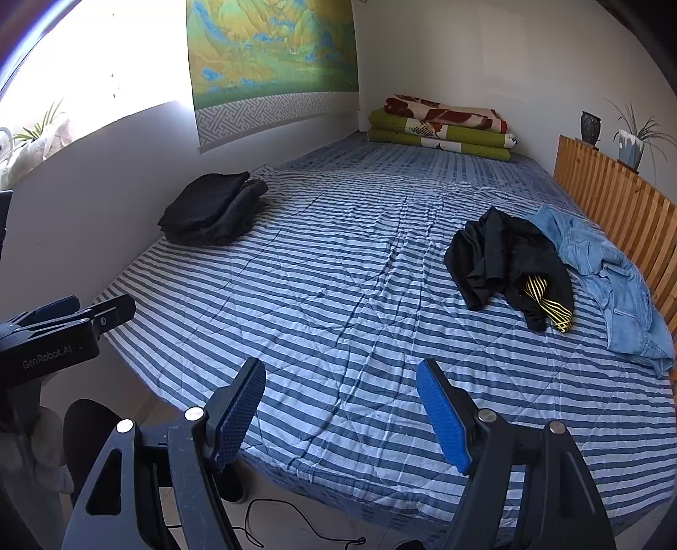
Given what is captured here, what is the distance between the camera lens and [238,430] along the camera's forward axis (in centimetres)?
8.2

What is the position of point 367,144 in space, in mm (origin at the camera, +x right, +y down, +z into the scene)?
(205, -941, 1428)

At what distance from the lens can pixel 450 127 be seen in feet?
3.824

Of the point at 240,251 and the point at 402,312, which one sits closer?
the point at 402,312

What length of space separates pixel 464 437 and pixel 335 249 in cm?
49.8

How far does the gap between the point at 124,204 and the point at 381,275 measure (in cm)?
76.7

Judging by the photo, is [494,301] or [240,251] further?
[240,251]

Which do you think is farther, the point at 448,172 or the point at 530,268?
the point at 448,172

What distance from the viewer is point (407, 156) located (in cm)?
115.5

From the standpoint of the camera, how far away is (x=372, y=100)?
1.621m

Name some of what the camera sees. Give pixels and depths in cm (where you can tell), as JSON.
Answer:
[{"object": "bed", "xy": [338, 304], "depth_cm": 42.3}, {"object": "denim garment", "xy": [609, 279]}, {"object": "slatted headboard", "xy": [613, 211]}]

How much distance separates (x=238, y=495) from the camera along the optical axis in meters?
0.596

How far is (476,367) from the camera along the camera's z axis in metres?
0.304

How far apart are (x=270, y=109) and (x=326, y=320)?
106.9 centimetres

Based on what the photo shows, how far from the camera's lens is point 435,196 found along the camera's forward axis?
2.372 feet

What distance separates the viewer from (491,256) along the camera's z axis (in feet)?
1.341

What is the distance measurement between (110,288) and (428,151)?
1.595 m

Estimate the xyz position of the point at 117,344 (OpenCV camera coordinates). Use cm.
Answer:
(-45.3, 10.3, 39.7)
